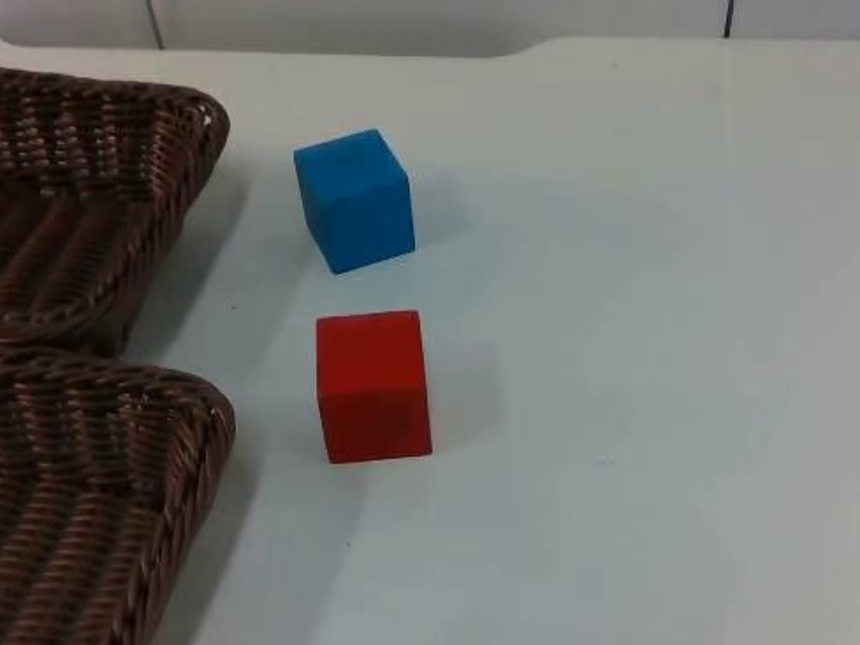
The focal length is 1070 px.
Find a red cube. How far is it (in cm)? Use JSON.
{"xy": [371, 385], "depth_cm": 46.3}
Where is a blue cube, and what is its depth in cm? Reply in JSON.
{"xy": [354, 201], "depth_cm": 55.1}
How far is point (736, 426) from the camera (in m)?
0.501
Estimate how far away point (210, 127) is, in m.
0.560
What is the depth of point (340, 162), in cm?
56.5
